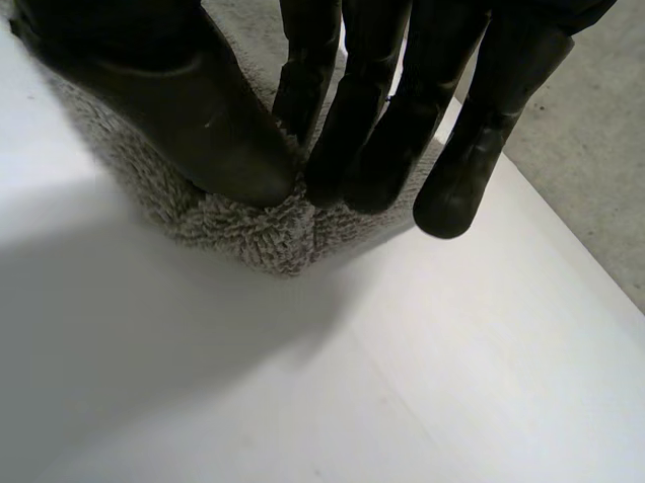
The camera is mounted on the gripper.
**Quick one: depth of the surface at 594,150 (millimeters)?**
556 millimeters

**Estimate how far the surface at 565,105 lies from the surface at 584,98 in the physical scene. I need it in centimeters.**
2.3 centimeters

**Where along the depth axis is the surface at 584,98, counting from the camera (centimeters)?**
54.6 centimeters

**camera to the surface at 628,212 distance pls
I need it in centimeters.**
55.5 centimeters

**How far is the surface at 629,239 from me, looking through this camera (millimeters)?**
563 millimeters

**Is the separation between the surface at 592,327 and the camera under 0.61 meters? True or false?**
true

